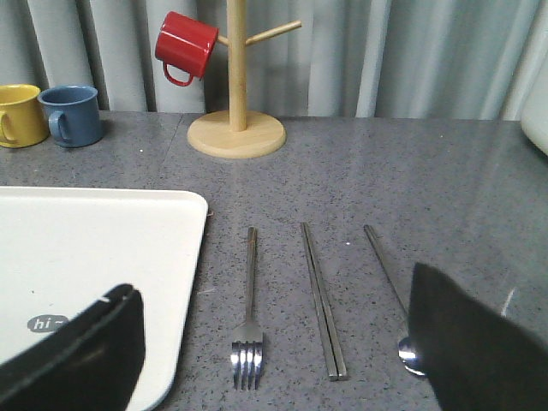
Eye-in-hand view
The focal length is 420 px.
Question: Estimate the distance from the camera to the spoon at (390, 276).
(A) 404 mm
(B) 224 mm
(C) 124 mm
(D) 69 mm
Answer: (A)

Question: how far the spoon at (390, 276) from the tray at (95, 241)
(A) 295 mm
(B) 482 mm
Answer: (A)

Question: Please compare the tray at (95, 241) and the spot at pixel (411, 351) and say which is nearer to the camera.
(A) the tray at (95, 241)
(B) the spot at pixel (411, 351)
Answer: (B)

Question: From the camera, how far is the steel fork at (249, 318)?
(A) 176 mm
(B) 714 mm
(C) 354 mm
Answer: (C)

